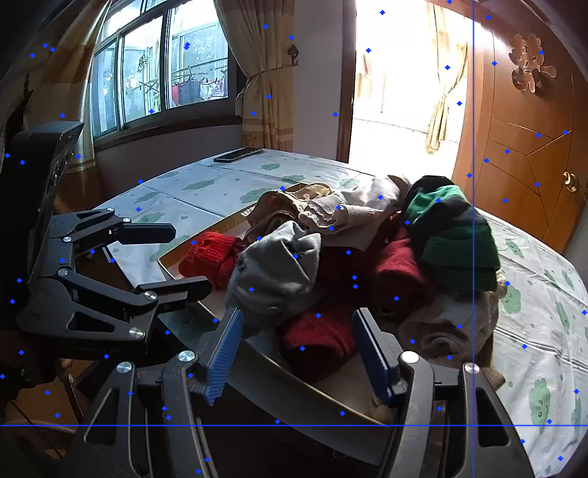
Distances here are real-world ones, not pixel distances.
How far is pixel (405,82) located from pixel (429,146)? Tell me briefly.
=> The distance separating pixel (405,82) and pixel (429,146) is roughly 64.1 centimeters.
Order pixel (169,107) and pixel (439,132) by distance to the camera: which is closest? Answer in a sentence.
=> Pixel (169,107) and pixel (439,132) differ in depth, and the closer of them is pixel (169,107).
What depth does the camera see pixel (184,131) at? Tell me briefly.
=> Measured from the camera, pixel (184,131) is 104.9 centimeters away.
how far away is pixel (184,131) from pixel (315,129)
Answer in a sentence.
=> In the real scene, pixel (315,129) and pixel (184,131) are separated by 73.9 centimeters, point to point.
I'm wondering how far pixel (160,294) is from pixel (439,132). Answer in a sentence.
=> Taking depth into account, pixel (439,132) and pixel (160,294) are 226.9 centimeters apart.
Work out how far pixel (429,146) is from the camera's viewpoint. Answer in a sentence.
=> From where the picture was taken, pixel (429,146) is about 166.9 centimeters away.
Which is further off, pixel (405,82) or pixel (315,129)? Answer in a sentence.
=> Measured from the camera, the farther of pixel (405,82) and pixel (315,129) is pixel (405,82).
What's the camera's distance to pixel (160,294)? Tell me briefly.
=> In camera coordinates, pixel (160,294) has a depth of 12.2 centimeters.
